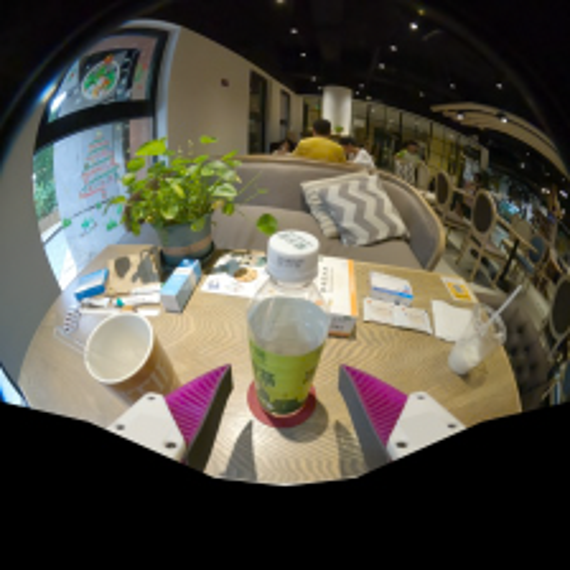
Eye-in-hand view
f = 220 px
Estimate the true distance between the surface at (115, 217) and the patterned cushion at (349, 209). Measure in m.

I get 1.493 metres.

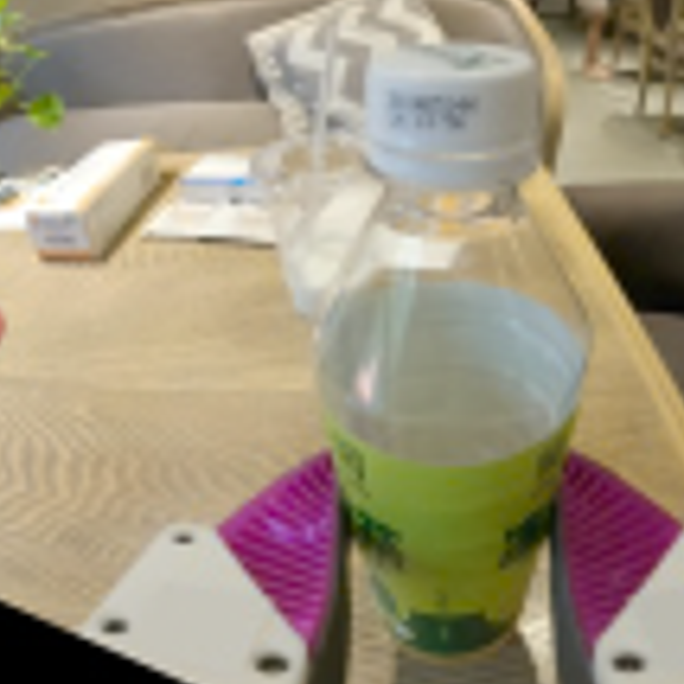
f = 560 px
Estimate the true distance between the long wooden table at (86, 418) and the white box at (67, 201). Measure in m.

I get 0.225 metres.

